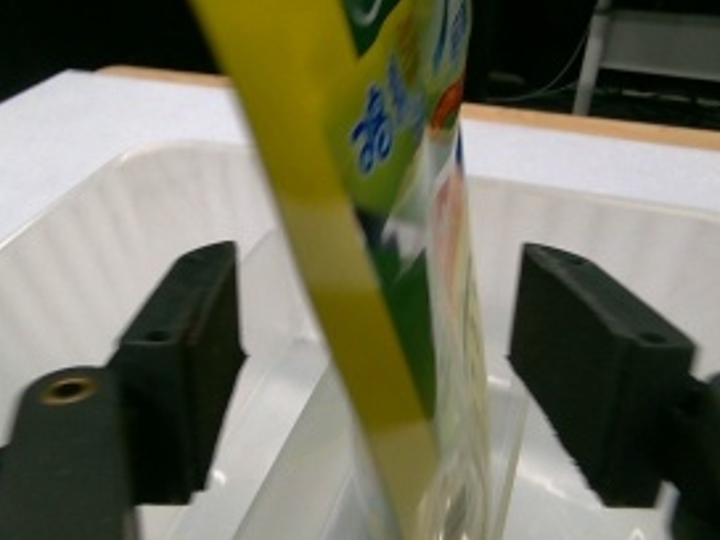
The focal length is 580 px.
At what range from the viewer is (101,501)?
51 millimetres

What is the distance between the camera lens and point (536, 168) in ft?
1.240

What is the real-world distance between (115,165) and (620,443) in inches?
8.01

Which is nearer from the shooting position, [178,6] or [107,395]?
[107,395]

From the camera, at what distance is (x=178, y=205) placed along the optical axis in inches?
9.45

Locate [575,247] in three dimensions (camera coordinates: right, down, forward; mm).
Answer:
(74, -8, 203)

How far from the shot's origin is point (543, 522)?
0.662ft

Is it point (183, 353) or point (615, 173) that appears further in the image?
point (615, 173)

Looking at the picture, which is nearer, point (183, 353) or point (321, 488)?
point (183, 353)

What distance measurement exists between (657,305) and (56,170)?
39.2 centimetres

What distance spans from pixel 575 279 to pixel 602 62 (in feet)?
5.457

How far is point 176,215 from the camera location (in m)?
0.241

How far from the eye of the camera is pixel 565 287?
0.293ft

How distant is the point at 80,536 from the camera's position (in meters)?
0.048

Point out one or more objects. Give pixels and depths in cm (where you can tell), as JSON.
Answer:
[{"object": "pouch", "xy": [390, 213]}, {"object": "container", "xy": [30, 266], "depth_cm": 19.1}]

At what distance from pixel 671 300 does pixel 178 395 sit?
0.603 feet

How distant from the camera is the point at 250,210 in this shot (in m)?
0.240

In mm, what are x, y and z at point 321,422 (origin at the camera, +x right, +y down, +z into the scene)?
(-14, 54, 204)
